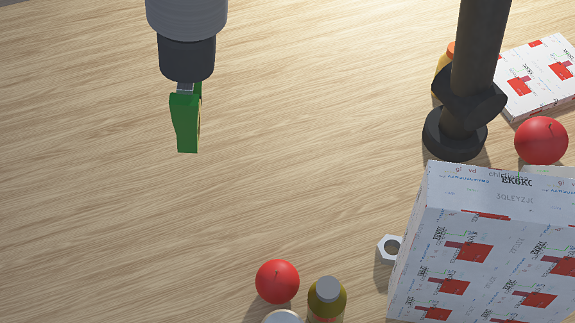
does the book seen at 536,76 sit closer to the lens than the bottle seen at 326,301 does
Write 1 for yes and 0 for no.
0

How far are the book seen at 536,76 and the bottle seen at 326,301 from each other? Answer in a sentence.
From the book seen at 536,76 to the bottle seen at 326,301 it is 57.9 cm.

Tell me how far into the scene the spot at 339,316 sits, measured from the camera. Answer in a sentence.
The z-distance from the camera to the spot at 339,316 is 72.4 cm.

Checking: how far is the spot at 504,54 from my camera right now? Answer in a sentence.
In this image, the depth of the spot at 504,54 is roughly 101.9 cm.

Say how far the spot at 427,216 is from the nut seen at 385,243. Answer in a sentence.
The distance separating the spot at 427,216 and the nut seen at 385,243 is roughly 29.4 cm.

How far does the nut seen at 385,243 lie from the point of view of this shot? Answer in a sentence.
Measured from the camera, the nut seen at 385,243 is 82.0 cm away.

